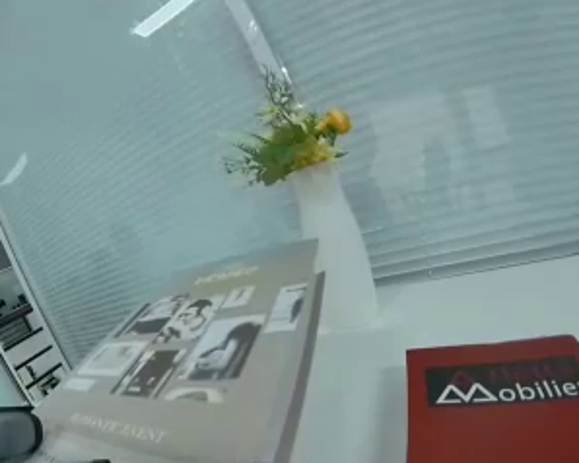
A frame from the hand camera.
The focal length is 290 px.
Question: How far is pixel x=222, y=82 from me, looking through this camera, in m? Roughly is fine.
Answer: 0.60 meters.

Question: Pixel x=428, y=236 closer than 0.94 meters to the lens?
Answer: Yes.

Question: Along the viewing direction, how far away is pixel x=203, y=71, in m? Roughly is fine.
Answer: 0.60 meters.

Question: What's the range from the camera to pixel x=41, y=411, in m? Roughly is fine.
Answer: 0.11 meters.

Question: Which sits further from the lens, pixel x=239, y=320 or pixel x=206, y=121?
Answer: Pixel x=206, y=121.

Question: How much distance separates the camera from pixel x=385, y=244, in m? Roughly is fine.
Answer: 0.59 meters.

Question: How far apart, point to point, are pixel x=385, y=244 and pixel x=222, y=82, in m? Roughly is fine.
Answer: 0.44 meters.

